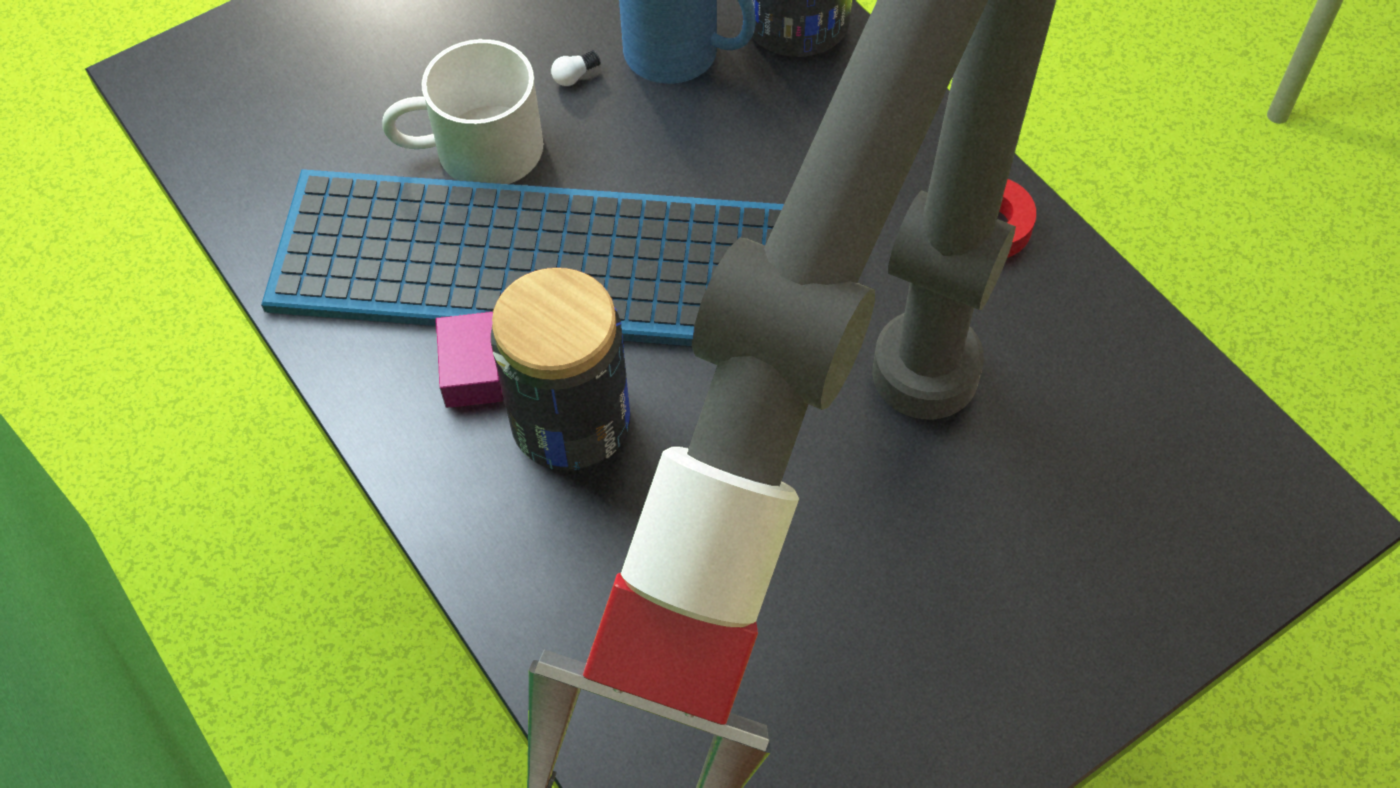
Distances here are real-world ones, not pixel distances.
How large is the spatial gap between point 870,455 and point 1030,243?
8.97 inches

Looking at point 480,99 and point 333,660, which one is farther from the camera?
point 333,660

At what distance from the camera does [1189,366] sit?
113.3cm

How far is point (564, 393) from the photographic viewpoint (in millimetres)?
999

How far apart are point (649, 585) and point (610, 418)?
382 millimetres

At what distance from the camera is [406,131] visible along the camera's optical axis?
1.257 meters

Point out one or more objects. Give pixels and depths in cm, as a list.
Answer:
- block (467, 360): 110.8 cm
- bulb (574, 67): 126.4 cm

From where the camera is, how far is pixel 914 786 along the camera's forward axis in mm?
975

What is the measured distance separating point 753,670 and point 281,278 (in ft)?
1.521

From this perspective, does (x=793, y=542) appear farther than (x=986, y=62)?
Yes

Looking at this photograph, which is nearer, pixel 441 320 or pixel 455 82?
pixel 441 320

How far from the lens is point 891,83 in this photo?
0.665 meters

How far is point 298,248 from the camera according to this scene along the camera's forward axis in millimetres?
1177

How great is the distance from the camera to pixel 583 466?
42.74 inches

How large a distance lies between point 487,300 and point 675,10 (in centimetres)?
27.5

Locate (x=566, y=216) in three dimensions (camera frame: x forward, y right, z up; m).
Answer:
(1.193, -0.103, 0.137)

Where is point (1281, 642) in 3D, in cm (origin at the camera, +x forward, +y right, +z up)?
(167.4, 62.8, -26.8)

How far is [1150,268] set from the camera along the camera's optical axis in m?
1.930
